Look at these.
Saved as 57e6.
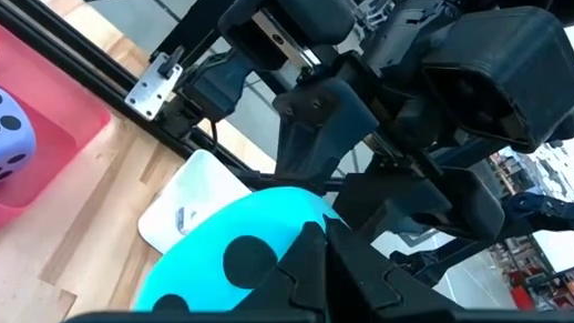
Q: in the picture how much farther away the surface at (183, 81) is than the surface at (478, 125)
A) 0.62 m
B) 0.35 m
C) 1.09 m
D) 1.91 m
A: B
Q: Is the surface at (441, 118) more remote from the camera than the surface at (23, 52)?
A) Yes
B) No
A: B
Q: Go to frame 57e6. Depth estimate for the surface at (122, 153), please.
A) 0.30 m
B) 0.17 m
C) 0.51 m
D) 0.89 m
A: C
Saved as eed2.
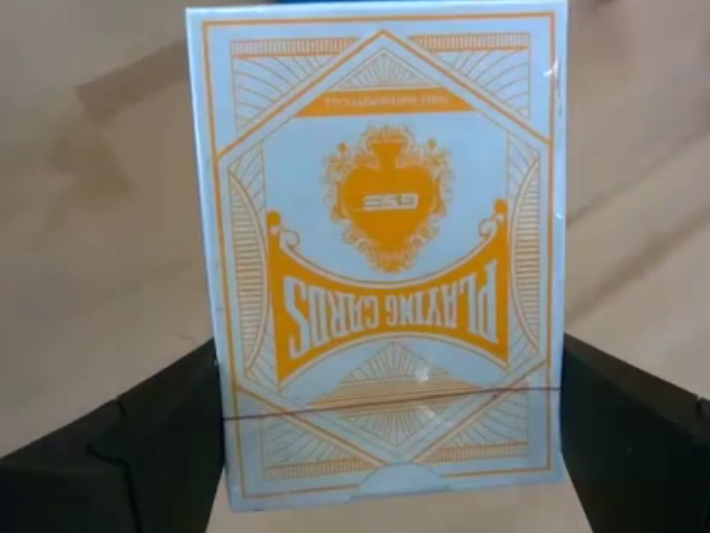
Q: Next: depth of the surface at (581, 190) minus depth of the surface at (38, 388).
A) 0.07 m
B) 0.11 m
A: A
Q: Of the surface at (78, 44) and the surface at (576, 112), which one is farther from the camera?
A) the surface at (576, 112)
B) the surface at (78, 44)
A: A
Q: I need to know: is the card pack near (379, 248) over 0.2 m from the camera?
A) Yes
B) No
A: B
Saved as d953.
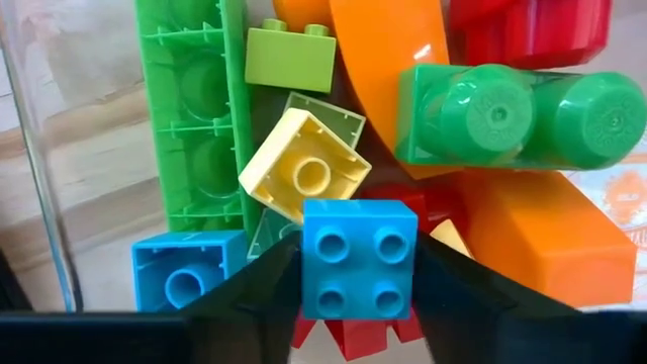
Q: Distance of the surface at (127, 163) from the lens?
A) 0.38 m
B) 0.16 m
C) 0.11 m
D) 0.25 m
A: B
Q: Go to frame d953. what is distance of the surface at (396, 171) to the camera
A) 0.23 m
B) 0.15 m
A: B
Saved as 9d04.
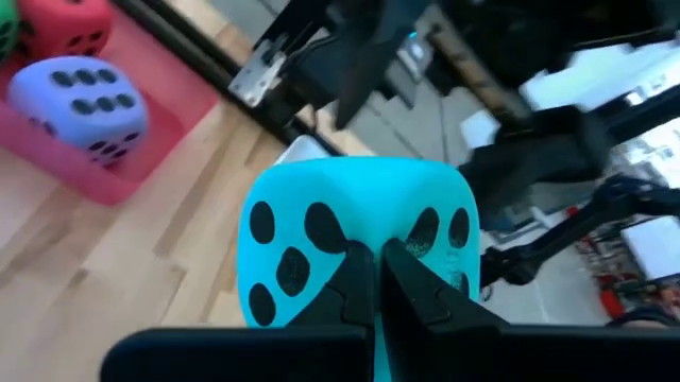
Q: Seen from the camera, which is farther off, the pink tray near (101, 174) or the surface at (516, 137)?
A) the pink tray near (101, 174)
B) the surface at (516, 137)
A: A
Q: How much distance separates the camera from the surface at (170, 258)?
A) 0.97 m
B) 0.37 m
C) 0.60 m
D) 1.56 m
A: B
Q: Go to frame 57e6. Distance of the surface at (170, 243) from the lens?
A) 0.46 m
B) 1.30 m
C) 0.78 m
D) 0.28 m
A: A
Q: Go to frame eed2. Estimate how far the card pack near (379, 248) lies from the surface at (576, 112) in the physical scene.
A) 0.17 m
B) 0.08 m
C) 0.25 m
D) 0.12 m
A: A
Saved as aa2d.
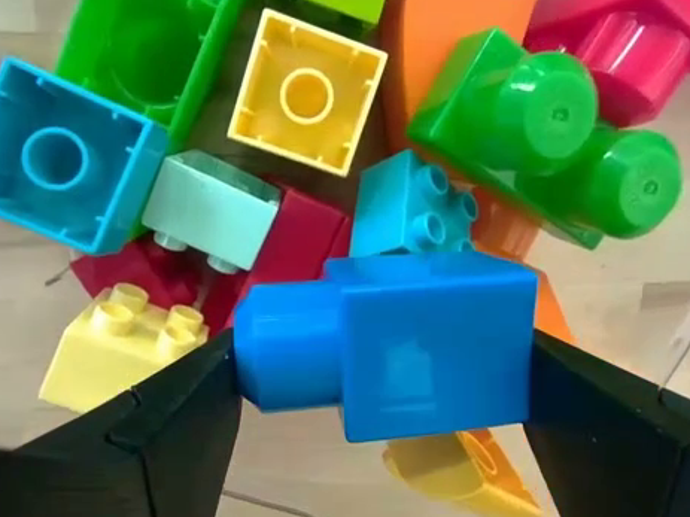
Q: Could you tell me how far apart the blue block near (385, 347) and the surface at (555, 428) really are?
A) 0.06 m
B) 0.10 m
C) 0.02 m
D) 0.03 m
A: D
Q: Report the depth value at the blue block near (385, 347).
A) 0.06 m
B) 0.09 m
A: B
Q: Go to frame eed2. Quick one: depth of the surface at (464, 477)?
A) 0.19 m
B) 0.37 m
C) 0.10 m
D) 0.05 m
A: C
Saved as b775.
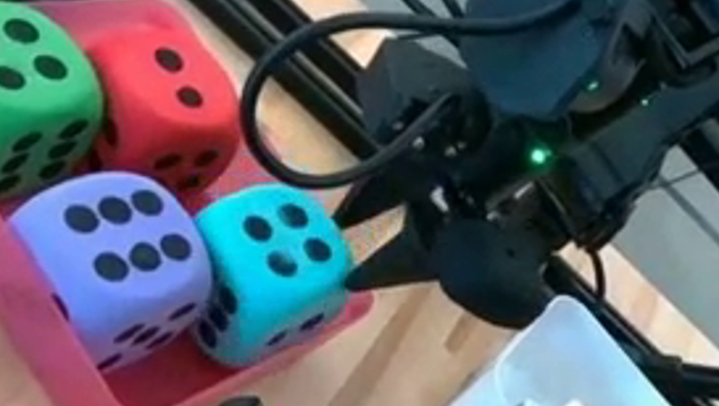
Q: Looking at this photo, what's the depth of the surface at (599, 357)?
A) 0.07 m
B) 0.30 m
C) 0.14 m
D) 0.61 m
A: D
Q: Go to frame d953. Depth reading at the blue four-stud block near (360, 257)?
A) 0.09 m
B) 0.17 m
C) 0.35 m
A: A
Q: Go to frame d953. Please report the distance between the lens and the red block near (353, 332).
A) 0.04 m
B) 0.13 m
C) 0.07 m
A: B
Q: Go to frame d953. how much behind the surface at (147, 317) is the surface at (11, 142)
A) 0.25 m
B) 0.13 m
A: B
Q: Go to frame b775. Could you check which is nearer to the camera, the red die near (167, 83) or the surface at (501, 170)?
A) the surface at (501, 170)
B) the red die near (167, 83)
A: A
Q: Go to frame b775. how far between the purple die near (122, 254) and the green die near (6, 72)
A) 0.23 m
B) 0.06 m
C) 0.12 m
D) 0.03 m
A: C
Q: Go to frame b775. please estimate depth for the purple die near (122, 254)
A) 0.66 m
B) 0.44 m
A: B
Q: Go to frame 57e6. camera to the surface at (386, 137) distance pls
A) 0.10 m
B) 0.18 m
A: B
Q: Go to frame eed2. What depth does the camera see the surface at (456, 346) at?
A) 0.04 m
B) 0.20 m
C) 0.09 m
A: C
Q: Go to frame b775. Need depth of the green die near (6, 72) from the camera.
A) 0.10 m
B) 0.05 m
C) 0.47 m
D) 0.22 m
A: C
